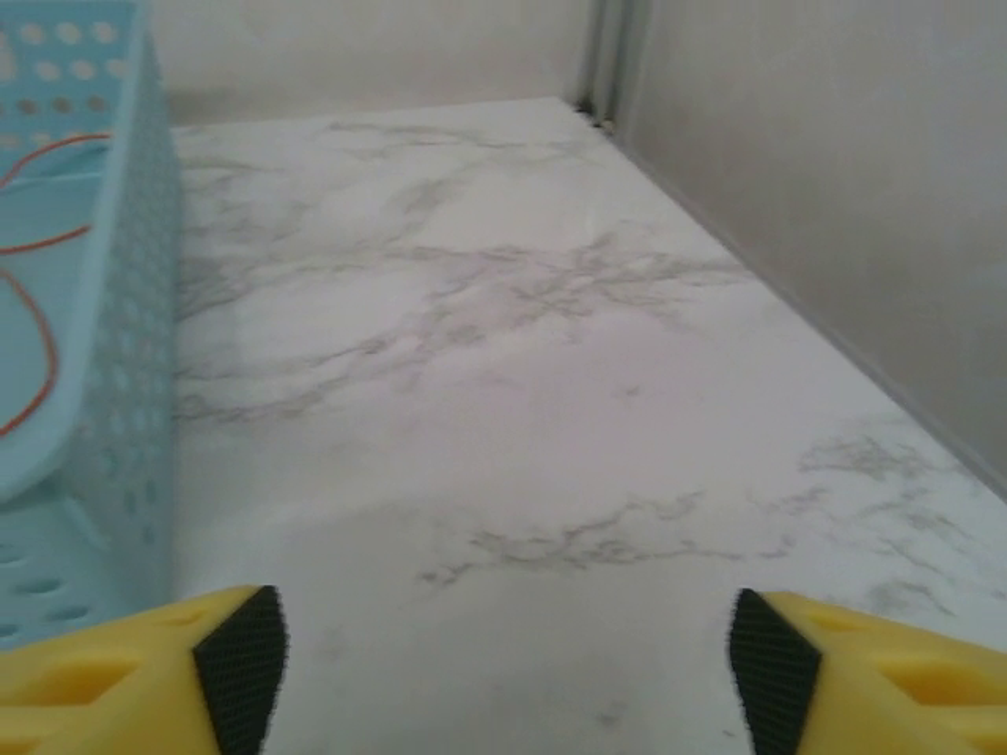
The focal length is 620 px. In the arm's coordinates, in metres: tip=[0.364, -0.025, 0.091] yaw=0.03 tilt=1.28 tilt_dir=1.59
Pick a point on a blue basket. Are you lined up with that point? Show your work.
Blue basket: pixel (85, 467)
Where the gripper would land if lowered straight down: below the picture
Offset right in the picture ~ -0.083 m
Offset up in the picture ~ 0.033 m
Picture right, in the arm's axes = (cos(yaw), sin(yaw)) = (cos(0.03), sin(0.03)) = (1.000, 0.030)
Picture up, in the arm's axes = (-sin(yaw), cos(yaw)) = (-0.030, 1.000)
Move = offset right * picture right + offset up * picture up = -0.083 * (1.000, 0.030) + 0.033 * (-0.030, 1.000) = (-0.084, 0.031) m
Target = tip + move = (0.364, -0.025) + (-0.084, 0.031) = (0.280, 0.006) m
Distance to move = sqrt((-0.084)**2 + 0.031**2) = 0.090 m
Lined up (within 0.02 m)? 0.090 >= 0.02, so no
